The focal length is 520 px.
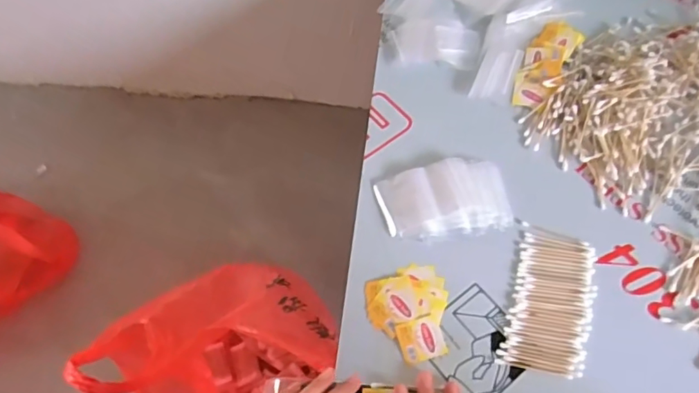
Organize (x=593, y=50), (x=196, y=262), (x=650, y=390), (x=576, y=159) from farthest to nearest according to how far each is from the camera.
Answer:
(x=196, y=262), (x=593, y=50), (x=576, y=159), (x=650, y=390)

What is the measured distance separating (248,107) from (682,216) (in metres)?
0.935

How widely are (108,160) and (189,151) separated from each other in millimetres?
196

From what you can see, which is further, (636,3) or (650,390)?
(636,3)

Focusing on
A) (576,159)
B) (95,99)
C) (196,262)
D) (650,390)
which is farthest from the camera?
(95,99)

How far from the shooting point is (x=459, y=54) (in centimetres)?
67.8

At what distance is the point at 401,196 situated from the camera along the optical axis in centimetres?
58.1

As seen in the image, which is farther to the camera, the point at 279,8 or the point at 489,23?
the point at 279,8

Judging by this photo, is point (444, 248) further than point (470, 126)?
No

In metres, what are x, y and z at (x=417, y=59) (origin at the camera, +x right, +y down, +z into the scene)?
(0.089, -0.179, 0.678)

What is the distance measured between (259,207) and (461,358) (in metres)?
0.691

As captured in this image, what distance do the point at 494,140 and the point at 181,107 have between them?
880 mm

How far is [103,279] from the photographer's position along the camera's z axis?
1.035m

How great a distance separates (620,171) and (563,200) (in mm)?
74

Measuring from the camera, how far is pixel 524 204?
574mm

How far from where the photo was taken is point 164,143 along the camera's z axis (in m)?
1.218

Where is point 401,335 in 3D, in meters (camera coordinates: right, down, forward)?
(0.051, 0.137, 0.511)

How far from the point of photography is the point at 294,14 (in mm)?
1144

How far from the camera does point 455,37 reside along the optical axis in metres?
0.690

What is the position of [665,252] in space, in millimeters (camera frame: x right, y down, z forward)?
(330, 59, 542)

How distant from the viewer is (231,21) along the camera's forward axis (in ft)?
3.889

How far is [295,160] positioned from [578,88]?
662 mm

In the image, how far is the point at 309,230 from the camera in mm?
1096
